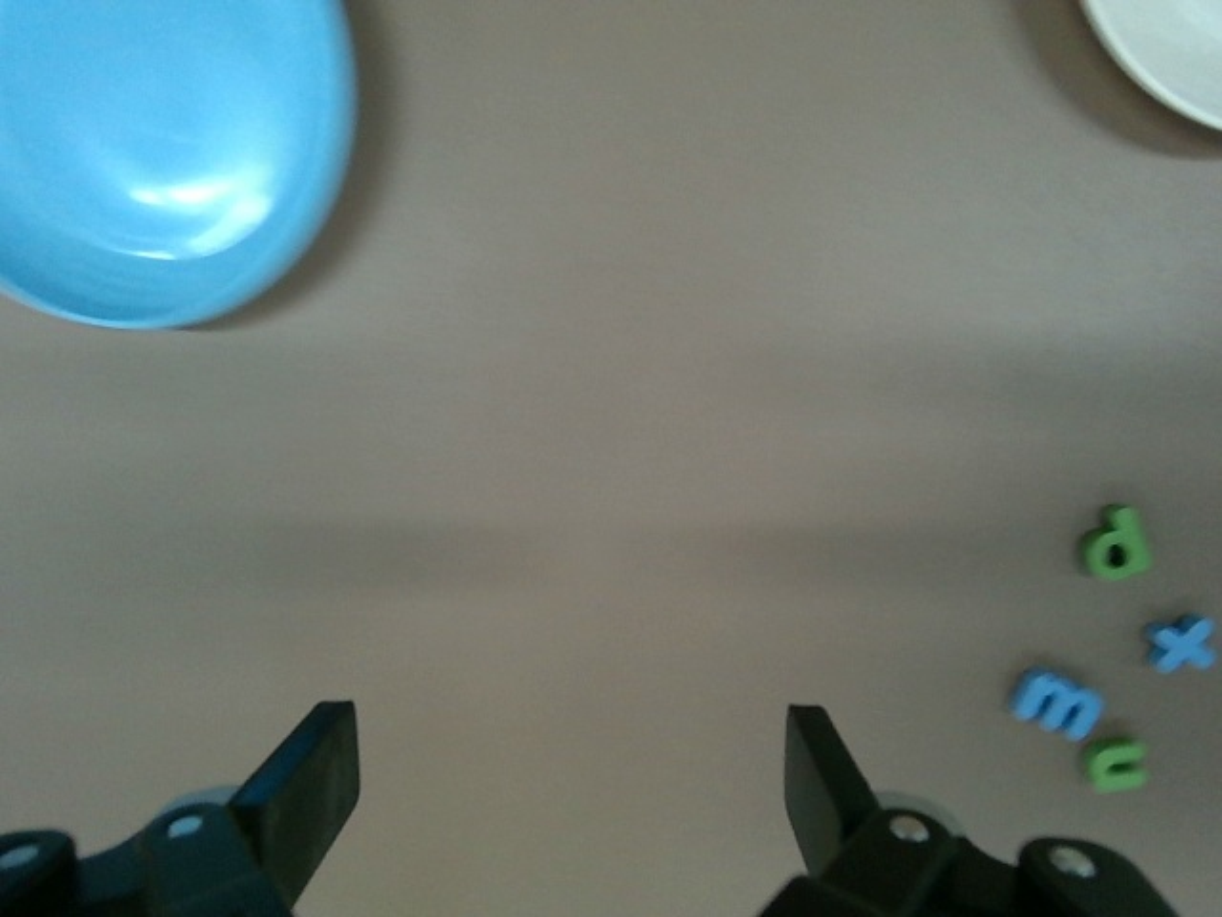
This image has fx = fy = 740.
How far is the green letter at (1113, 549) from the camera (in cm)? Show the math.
True size ≈ 2.8 cm
Endpoints: (1103, 518), (1123, 578)
Size in the image = √((1123 − 1103)² + (578 − 518)²) = 63 px
Distance = focal length × true size / size in the image = 740 × 2.8 / 63 = 32.9 cm
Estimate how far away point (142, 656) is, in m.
0.372
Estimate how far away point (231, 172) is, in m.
0.317
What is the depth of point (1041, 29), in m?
0.298
